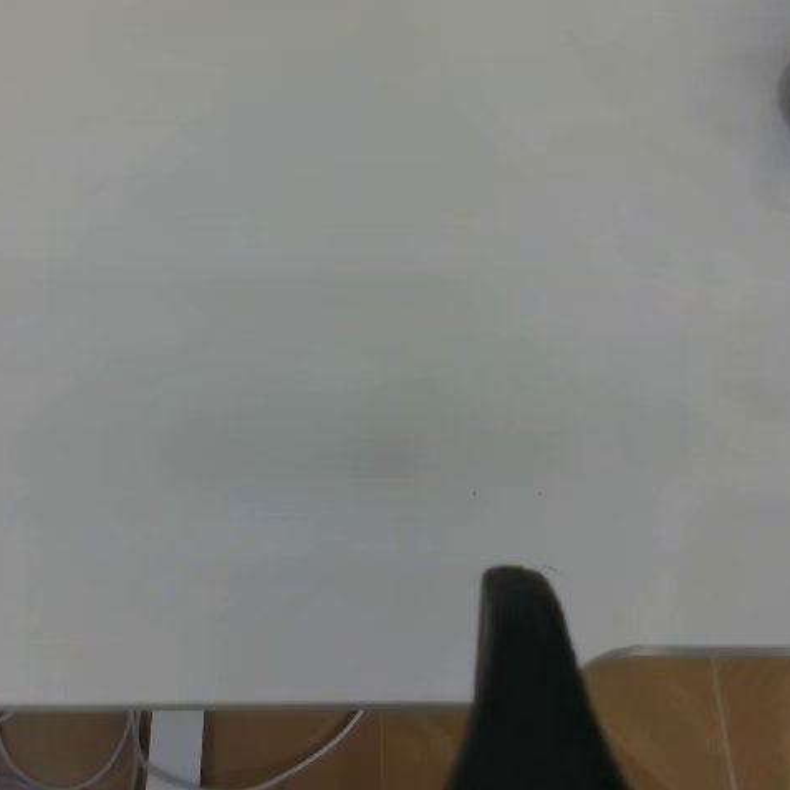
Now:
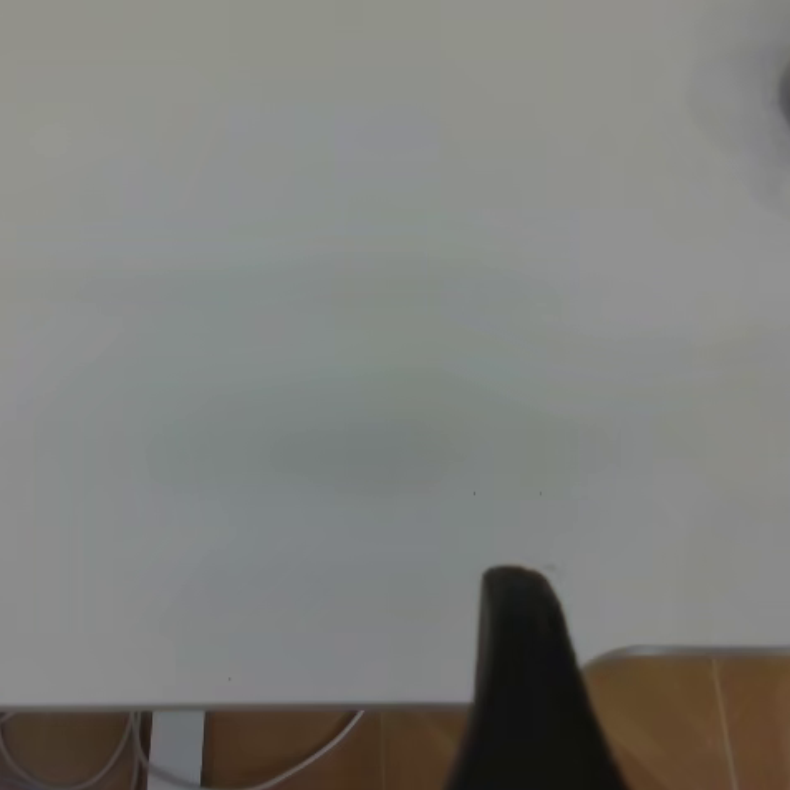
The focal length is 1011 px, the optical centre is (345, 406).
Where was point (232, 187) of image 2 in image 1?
[234, 188]
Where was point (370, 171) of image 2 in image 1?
[371, 172]
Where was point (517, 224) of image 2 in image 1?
[518, 225]
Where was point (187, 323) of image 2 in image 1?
[189, 323]
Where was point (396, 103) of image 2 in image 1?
[398, 104]
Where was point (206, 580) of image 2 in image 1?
[207, 579]
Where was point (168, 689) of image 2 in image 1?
[169, 688]
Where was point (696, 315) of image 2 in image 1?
[697, 316]
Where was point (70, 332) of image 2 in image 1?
[72, 331]
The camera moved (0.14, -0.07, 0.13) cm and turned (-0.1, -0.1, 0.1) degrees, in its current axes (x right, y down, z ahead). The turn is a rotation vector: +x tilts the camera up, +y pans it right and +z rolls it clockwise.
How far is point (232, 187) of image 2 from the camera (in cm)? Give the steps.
Match in image 1: (234, 188)
Lens distortion: small
Corrected for the turn = (234, 188) rotated by (0.1, 0.1, -0.1) degrees = (235, 186)
Parallax in x = 235 - 232 = 3 px, too small to triangulate
Estimated depth ~ 56.9 cm
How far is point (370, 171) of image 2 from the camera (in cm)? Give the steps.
Match in image 1: (371, 172)
Lens distortion: small
Corrected for the turn = (371, 172) rotated by (0.1, 0.1, -0.1) degrees = (372, 170)
Parallax in x = 372 - 370 = 2 px, too small to triangulate
Estimated depth ~ 57.3 cm
